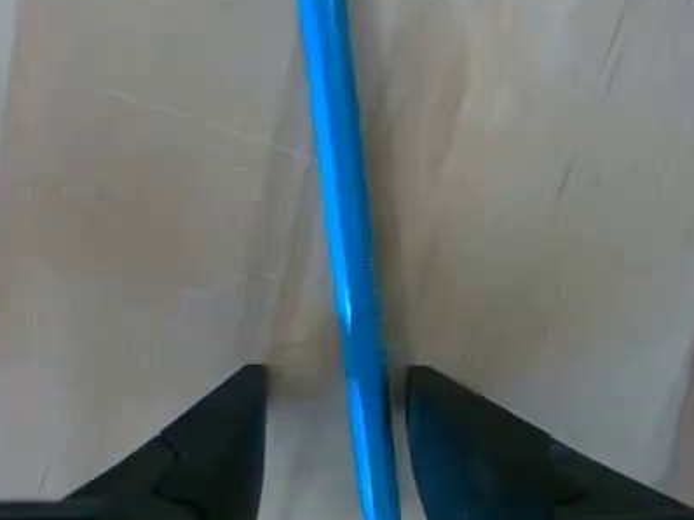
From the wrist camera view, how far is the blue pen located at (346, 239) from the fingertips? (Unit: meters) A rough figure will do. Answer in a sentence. From the fingertips, the distance to the blue pen located at (346, 239) comes to 0.03 meters.
